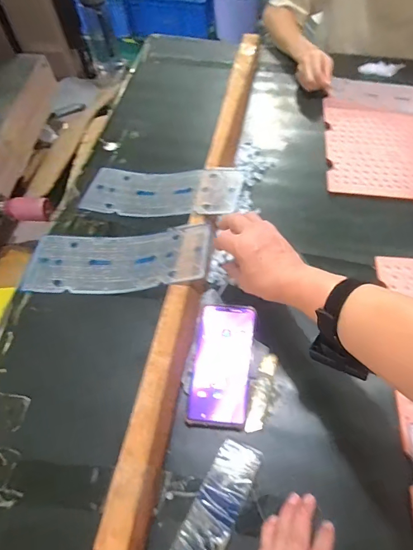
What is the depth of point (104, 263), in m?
0.55
